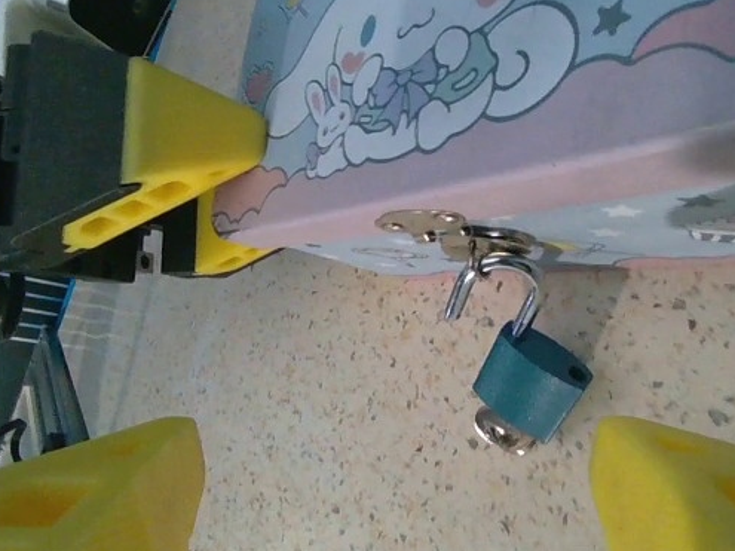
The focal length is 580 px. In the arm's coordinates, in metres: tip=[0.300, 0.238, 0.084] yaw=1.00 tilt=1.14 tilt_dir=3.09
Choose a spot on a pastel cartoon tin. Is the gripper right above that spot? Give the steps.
Pastel cartoon tin: pixel (622, 46)
Spot straight below the gripper: (629, 465)
Offset right in the picture ≈ 0.049 m
Offset up in the picture ≈ 0.050 m
Picture right, in the arm's axes = (cos(yaw), sin(yaw)) = (cos(1.00), sin(1.00)) = (0.540, 0.841)
Picture up, in the arm's axes = (-sin(yaw), cos(yaw)) = (-0.841, 0.540)
Move = offset right × picture right + offset up × picture up = 0.049 × (0.540, 0.841) + 0.050 × (-0.841, 0.540) = (-0.016, 0.068) m
Target = tip + move = (0.300, 0.238) + (-0.016, 0.068) = (0.284, 0.306) m
Length of the move = √((-0.016)² + 0.068²) = 0.070 m
Lined up (within 0.02 m)? 0.070 ≥ 0.02, so no
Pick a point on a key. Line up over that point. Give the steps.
Key: pixel (504, 428)
Spot straight below the gripper: (629, 465)
Offset right in the picture ≈ -0.032 m
Offset up in the picture ≈ 0.011 m
Picture right, in the arm's axes = (cos(yaw), sin(yaw)) = (cos(1.00), sin(1.00)) = (0.540, 0.841)
Picture up, in the arm's axes = (-sin(yaw), cos(yaw)) = (-0.841, 0.540)
Move = offset right × picture right + offset up × picture up = -0.032 × (0.540, 0.841) + 0.011 × (-0.841, 0.540) = (-0.027, -0.021) m
Target = tip + move = (0.300, 0.238) + (-0.027, -0.021) = (0.273, 0.217) m
Length of the move = √((-0.027)² + (-0.021)²) = 0.034 m
Lined up before moving (within 0.02 m)? 0.034 ≥ 0.02, so no
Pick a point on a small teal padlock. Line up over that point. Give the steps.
Small teal padlock: pixel (533, 380)
Spot straight below the gripper: (629, 465)
Offset right in the picture ≈ -0.010 m
Offset up in the picture ≈ 0.020 m
Picture right, in the arm's axes = (cos(yaw), sin(yaw)) = (cos(1.00), sin(1.00)) = (0.540, 0.841)
Picture up, in the arm's axes = (-sin(yaw), cos(yaw)) = (-0.841, 0.540)
Move = offset right × picture right + offset up × picture up = -0.010 × (0.540, 0.841) + 0.020 × (-0.841, 0.540) = (-0.022, 0.002) m
Target = tip + move = (0.300, 0.238) + (-0.022, 0.002) = (0.278, 0.240) m
Length of the move = √((-0.022)² + 0.002²) = 0.022 m
Lined up before moving (within 0.02 m)? 0.022 ≥ 0.02, so no
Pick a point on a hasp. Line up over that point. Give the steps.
Hasp: pixel (422, 225)
Spot straight below the gripper: (629, 465)
Offset right in the picture ≈ -0.004 m
Offset up in the picture ≈ 0.045 m
Picture right, in the arm's axes = (cos(yaw), sin(yaw)) = (cos(1.00), sin(1.00)) = (0.540, 0.841)
Picture up, in the arm's axes = (-sin(yaw), cos(yaw)) = (-0.841, 0.540)
Move = offset right × picture right + offset up × picture up = -0.004 × (0.540, 0.841) + 0.045 × (-0.841, 0.540) = (-0.040, 0.021) m
Target = tip + move = (0.300, 0.238) + (-0.040, 0.021) = (0.260, 0.259) m
Length of the move = √((-0.040)² + 0.021²) = 0.045 m
Lined up before moving (within 0.02 m)? 0.045 ≥ 0.02, so no
